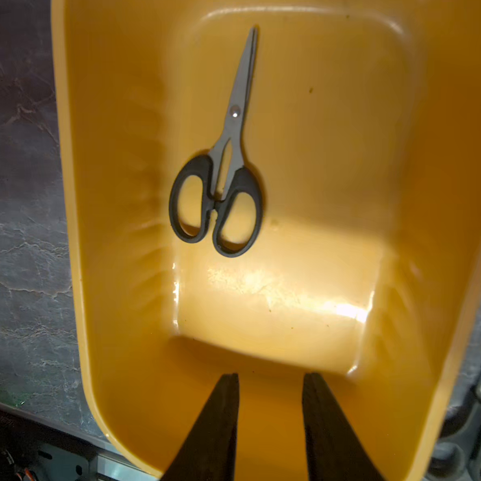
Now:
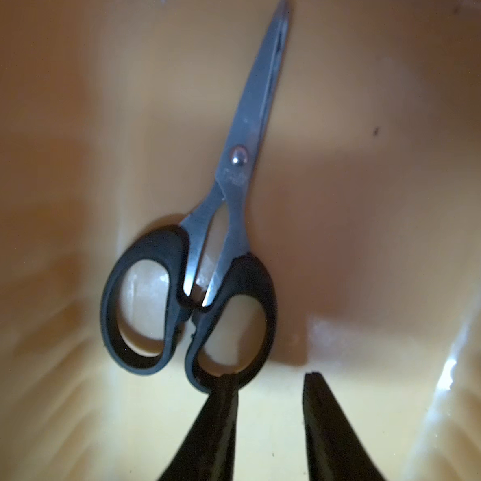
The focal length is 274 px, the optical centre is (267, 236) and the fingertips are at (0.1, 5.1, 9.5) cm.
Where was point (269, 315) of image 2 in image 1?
[257, 207]
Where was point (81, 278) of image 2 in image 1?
[158, 186]
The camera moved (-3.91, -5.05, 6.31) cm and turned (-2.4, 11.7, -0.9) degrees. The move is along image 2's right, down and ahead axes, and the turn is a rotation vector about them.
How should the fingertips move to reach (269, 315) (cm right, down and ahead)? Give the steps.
In image 1: (257, 207)
Lens distortion: small
Corrected for the turn = (257, 207) rotated by (2.4, -11.7, 0.9) degrees = (200, 194)
Disparity in y = 194 − 315 = -121 px
Pixels from centre = 194 − 236 = -42 px
Depth = (focal length × move down − pixels from centre × move ahead) / disparity = (274 × (-5.05) − (-42) × 6.31) / (-121) = (-1383.7 − (-265.02)) / (-121) = -1118.68 / (-121) = 9.2 cm
Right of the camera ≈ 0.1 cm
Down from the camera ≈ 2.5 cm
Offset = (right, down, depth) − fingertips = (0.1, 2.5, 9.2) − (0.1, 5.1, 9.5) = (0.0, -2.6, -0.3) cm
Between the fingers? no
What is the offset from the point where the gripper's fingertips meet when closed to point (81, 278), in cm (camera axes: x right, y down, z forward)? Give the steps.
In image 1: (158, 186)
Lens distortion: small
Corrected for the turn = (158, 186) rotated by (2.4, -11.7, 0.9) degrees = (86, 165)
Disparity in y = 165 − 278 = -113 px
Pixels from centre = 165 − 236 = -71 px
Depth = (focal length × move down − pixels from centre × move ahead) / disparity = (274 × (-5.05) − (-71) × 6.31) / (-113) = (-1383.7 − (-448.01)) / (-113) = -935.69 / (-113) = 8.3 cm
Right of the camera = (x − centre x) × depth / focal length = (81 − 267) × 8.3 / 274 = -5.6 cm
Down from the camera = (y − centre y) × depth / focal length = (278 − 236) × 8.3 / 274 = 1.3 cm
Offset = (right, down, depth) − fingertips = (-5.6, 1.3, 8.3) − (0.1, 5.1, 9.5) = (-5.7, -3.8, -1.2) cm
Between the fingers? no
